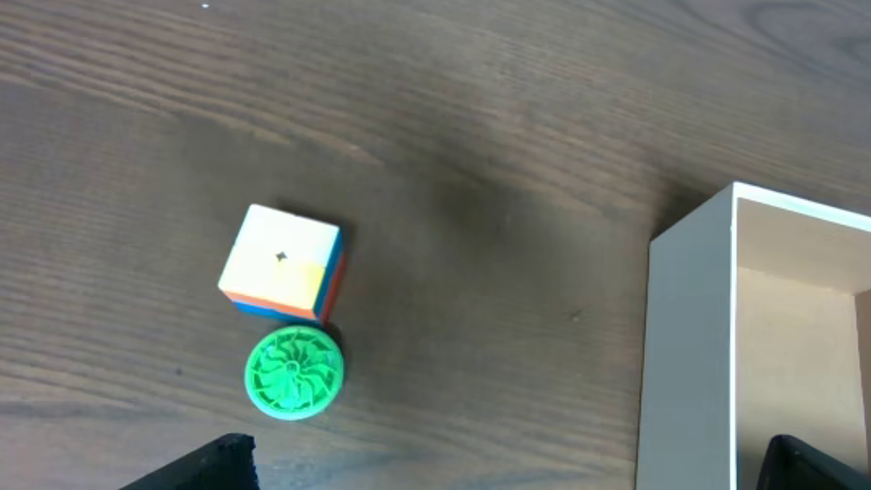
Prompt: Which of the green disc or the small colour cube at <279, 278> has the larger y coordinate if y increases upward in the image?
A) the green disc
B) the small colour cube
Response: B

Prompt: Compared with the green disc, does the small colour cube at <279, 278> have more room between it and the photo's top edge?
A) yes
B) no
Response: B

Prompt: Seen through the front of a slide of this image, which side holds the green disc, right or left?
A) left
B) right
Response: A

